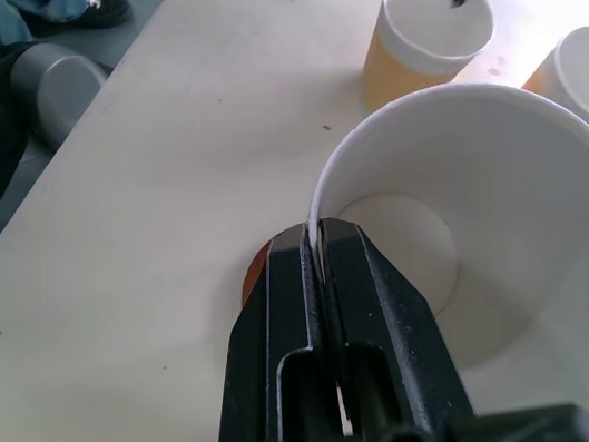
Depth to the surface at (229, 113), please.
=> Approx. 321 millimeters
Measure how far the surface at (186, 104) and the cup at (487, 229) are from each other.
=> Approx. 241 millimeters
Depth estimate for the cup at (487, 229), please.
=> Approx. 140 millimeters
